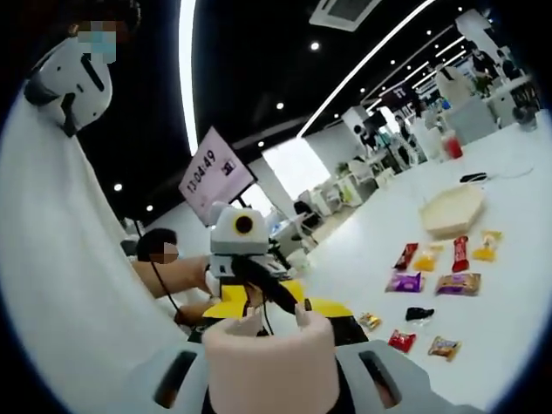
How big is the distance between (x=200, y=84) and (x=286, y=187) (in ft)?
12.315

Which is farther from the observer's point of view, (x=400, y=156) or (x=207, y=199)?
(x=400, y=156)

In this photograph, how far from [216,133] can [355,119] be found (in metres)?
5.928

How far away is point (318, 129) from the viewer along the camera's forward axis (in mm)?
5525

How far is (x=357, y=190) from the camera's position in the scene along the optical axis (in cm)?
379.8

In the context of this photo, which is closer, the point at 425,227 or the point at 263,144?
the point at 425,227

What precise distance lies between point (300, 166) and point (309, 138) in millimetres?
1033

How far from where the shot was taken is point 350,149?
18.428ft

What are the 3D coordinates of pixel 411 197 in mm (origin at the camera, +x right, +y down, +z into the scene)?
(551, -44, 607)

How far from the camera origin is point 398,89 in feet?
6.413

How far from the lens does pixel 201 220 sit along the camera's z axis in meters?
1.173

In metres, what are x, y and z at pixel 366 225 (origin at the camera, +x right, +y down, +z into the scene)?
(0.370, 0.073, 0.688)

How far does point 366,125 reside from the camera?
11.350 feet

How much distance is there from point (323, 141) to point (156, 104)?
489.7 centimetres

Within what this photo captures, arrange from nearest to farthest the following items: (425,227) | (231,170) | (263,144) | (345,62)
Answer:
(425,227) → (231,170) → (345,62) → (263,144)

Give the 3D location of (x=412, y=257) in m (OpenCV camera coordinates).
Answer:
(0.307, 0.111, 0.319)

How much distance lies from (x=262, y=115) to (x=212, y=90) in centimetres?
165.8

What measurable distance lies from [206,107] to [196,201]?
2.389 m

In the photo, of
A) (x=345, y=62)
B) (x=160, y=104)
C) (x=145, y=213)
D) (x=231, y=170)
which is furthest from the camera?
(x=145, y=213)

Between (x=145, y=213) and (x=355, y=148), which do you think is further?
(x=355, y=148)

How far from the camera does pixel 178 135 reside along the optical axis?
2.767 m

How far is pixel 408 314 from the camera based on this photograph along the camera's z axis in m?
0.197

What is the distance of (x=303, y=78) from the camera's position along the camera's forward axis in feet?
10.463
